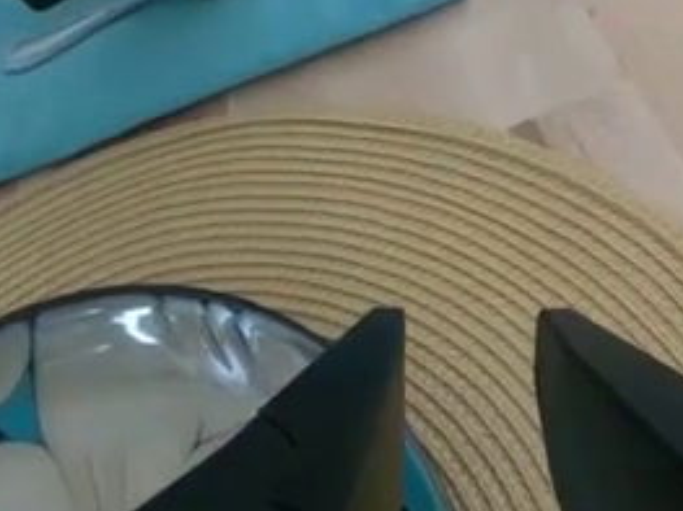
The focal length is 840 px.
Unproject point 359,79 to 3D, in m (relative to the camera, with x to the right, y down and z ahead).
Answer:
(0.007, -0.065, 0.305)

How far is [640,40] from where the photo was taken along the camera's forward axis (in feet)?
0.907

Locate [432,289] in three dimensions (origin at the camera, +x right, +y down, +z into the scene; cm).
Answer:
(2.7, 1.0, 24.9)

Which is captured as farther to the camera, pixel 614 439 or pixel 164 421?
pixel 164 421

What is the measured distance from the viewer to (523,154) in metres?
0.265

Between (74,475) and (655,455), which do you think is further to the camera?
(74,475)

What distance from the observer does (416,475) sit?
0.196 m

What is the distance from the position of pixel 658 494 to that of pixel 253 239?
8.57 inches

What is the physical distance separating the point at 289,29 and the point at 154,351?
139mm

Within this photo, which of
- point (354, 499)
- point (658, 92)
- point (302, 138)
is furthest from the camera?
point (302, 138)

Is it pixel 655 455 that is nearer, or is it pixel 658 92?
pixel 655 455

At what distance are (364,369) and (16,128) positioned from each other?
282 mm

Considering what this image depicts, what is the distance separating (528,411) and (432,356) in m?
0.031

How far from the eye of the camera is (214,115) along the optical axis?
0.317 metres

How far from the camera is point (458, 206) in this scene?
26.2cm

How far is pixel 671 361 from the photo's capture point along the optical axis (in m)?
0.218

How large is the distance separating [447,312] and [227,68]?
136 millimetres

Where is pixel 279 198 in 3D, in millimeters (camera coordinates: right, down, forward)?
(-21, -20, 285)

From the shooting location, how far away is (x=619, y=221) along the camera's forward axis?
0.242 meters

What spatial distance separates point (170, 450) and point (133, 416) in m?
0.016

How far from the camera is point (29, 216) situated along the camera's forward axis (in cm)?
31.5

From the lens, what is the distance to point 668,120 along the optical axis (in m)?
0.257

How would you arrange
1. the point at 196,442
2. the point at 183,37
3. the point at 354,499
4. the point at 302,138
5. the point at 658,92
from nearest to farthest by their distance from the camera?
the point at 354,499
the point at 196,442
the point at 658,92
the point at 302,138
the point at 183,37
